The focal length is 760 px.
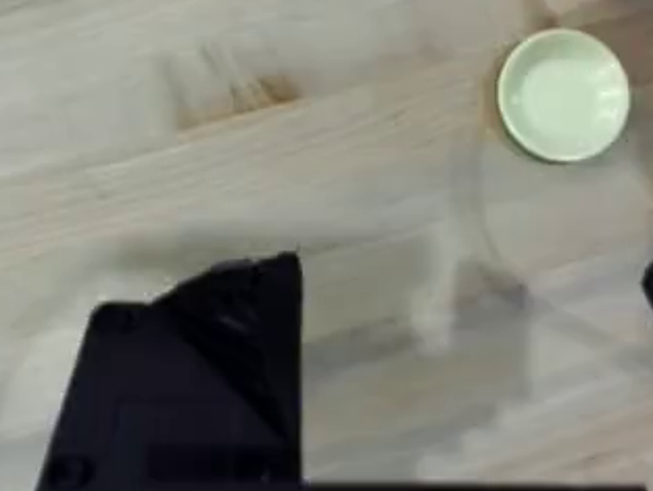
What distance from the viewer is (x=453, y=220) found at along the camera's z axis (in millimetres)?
451

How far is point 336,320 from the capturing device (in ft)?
1.446

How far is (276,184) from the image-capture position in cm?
44.2

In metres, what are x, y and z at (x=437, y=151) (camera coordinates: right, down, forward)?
(0.066, -0.056, 0.453)

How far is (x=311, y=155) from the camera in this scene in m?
0.445

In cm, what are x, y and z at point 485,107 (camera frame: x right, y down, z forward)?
(9.5, -8.3, 45.7)

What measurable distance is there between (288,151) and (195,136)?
0.181ft

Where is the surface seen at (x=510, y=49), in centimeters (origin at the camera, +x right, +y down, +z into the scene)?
(11.1, -11.9, 46.1)

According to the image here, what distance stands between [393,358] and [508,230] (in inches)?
4.01

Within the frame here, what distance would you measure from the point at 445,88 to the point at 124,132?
0.191m

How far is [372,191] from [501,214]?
0.079 m

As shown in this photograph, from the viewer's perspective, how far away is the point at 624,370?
0.456 m

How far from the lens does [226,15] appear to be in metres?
0.444

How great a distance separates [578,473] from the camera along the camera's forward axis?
44.9 centimetres

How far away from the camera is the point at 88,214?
1.409 ft

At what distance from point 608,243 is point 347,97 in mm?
179

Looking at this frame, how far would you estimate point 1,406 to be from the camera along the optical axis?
16.46 inches

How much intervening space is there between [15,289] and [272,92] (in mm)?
184
